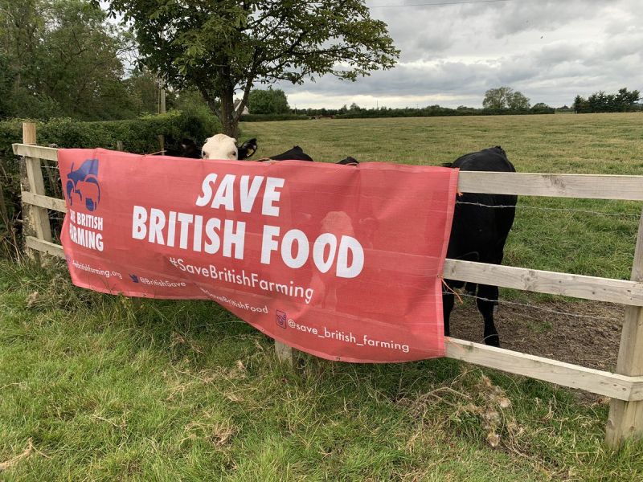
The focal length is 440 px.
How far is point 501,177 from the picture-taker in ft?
7.60

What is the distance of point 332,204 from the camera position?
2.61 metres

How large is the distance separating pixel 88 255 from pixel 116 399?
158 cm

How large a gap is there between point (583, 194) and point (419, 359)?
3.91ft

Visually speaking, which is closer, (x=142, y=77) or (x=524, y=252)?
(x=524, y=252)

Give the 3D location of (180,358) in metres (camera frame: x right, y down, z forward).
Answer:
(-1.04, 0.87, 3.29)

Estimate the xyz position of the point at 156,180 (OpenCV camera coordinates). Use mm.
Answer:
(-1222, -449, 3283)

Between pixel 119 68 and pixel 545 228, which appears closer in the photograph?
pixel 545 228

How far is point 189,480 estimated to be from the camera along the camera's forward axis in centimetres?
219

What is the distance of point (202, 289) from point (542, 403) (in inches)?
91.3

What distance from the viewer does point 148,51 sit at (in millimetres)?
7379

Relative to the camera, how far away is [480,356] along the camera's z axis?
8.07 feet

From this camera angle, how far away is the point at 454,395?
2.67 metres

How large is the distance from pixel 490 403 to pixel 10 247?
524 centimetres

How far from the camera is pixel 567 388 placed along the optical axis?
9.34ft

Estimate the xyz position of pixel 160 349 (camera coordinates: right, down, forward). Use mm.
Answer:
(-1221, 819, 3363)

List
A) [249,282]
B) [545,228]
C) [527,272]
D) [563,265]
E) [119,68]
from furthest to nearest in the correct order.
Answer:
[119,68] > [545,228] > [563,265] > [249,282] > [527,272]

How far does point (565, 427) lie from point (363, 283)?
136 centimetres

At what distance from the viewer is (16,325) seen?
12.0ft

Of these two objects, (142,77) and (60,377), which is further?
(142,77)

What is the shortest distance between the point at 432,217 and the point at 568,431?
1382mm

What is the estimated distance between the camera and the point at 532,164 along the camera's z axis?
1202cm

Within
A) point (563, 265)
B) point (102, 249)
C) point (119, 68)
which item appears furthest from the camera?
point (119, 68)
